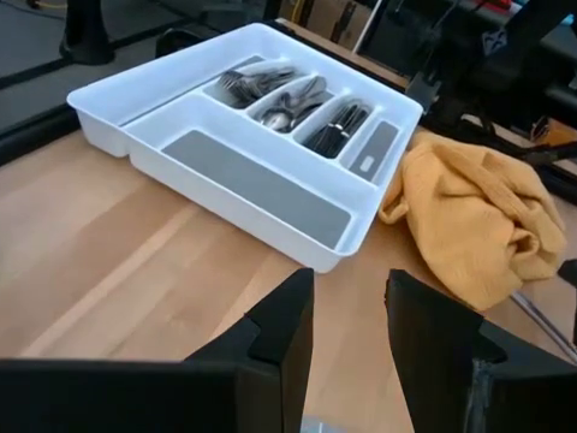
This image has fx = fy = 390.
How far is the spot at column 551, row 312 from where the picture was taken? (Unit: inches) 16.7
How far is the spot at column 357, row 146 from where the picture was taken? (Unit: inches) 20.3
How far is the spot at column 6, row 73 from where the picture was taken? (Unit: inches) 69.7
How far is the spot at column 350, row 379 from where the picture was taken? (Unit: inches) 11.8
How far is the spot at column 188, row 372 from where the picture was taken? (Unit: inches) 1.4
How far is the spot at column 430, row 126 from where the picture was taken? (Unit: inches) 25.9
